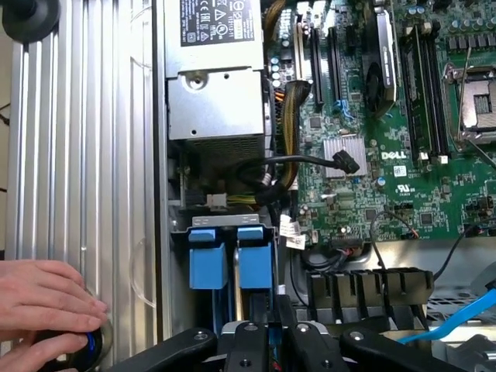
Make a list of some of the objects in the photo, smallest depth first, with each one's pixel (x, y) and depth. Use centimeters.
- blue cable: [487, 301]; 20.7 cm
- black power cable: [342, 160]; 27.4 cm
- black cooling fan: [374, 84]; 29.6 cm
- green motherboard: [439, 198]; 32.6 cm
- silver heatsink: [354, 146]; 32.7 cm
- blue cable: [342, 105]; 32.8 cm
- black power cable: [317, 260]; 33.4 cm

